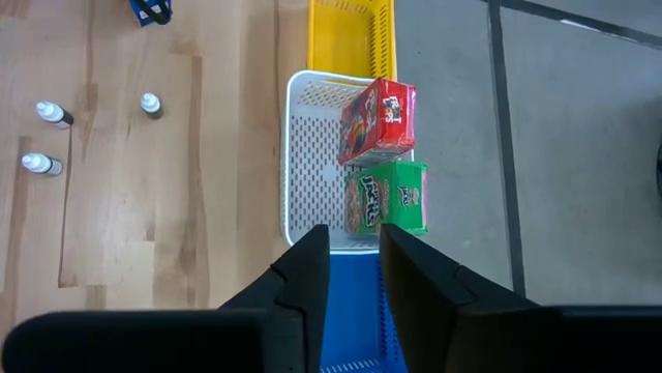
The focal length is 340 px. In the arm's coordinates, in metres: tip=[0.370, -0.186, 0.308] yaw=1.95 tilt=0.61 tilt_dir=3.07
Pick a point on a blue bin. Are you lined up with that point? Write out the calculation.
Blue bin: at (359, 343)
Where the gripper would land, going straight down: (262, 244)
Offset right in the picture ~ 0.126 m
Offset up in the picture ~ -0.124 m
Picture right, in the arm's axes = (cos(yaw), sin(yaw)) = (cos(1.95), sin(1.95)) = (-0.370, 0.929)
Picture up, in the arm's axes = (-sin(yaw), cos(yaw)) = (-0.929, -0.370)
Move = offset right * picture right + offset up * picture up = 0.126 * (-0.370, 0.929) + (-0.124) * (-0.929, -0.370) = (0.069, 0.163) m
Goal = tip + move = (0.370, -0.186) + (0.069, 0.163) = (0.439, -0.023) m
Length of the move = sqrt(0.069**2 + 0.163**2) = 0.177 m
Lined up (within 0.02 m)? 0.177 >= 0.02, so no
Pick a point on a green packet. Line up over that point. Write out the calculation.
Green packet: at (387, 188)
Where the gripper would land, going straight down: (262, 244)
Offset right in the picture ~ 0.113 m
Offset up in the picture ~ 0.056 m
Picture right, in the arm's axes = (cos(yaw), sin(yaw)) = (cos(1.95), sin(1.95)) = (-0.370, 0.929)
Picture up, in the arm's axes = (-sin(yaw), cos(yaw)) = (-0.929, -0.370)
Move = offset right * picture right + offset up * picture up = 0.113 * (-0.370, 0.929) + 0.056 * (-0.929, -0.370) = (-0.094, 0.084) m
Goal = tip + move = (0.370, -0.186) + (-0.094, 0.084) = (0.276, -0.102) m
Length of the move = sqrt((-0.094)**2 + 0.084**2) = 0.126 m
Lined up to begin with (within 0.02 m)? 0.126 >= 0.02, so no
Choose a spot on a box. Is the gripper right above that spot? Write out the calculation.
Box: at (378, 115)
Where the gripper would land, going straight down: (262, 244)
Offset right in the picture ~ 0.100 m
Offset up in the picture ~ 0.129 m
Picture right, in the arm's axes = (cos(yaw), sin(yaw)) = (cos(1.95), sin(1.95)) = (-0.370, 0.929)
Picture up, in the arm's axes = (-sin(yaw), cos(yaw)) = (-0.929, -0.370)
Move = offset right * picture right + offset up * picture up = 0.100 * (-0.370, 0.929) + 0.129 * (-0.929, -0.370) = (-0.157, 0.045) m
Goal = tip + move = (0.370, -0.186) + (-0.157, 0.045) = (0.213, -0.141) m
Length of the move = sqrt((-0.157)**2 + 0.045**2) = 0.163 m
Lined up (within 0.02 m)? 0.163 >= 0.02, so no
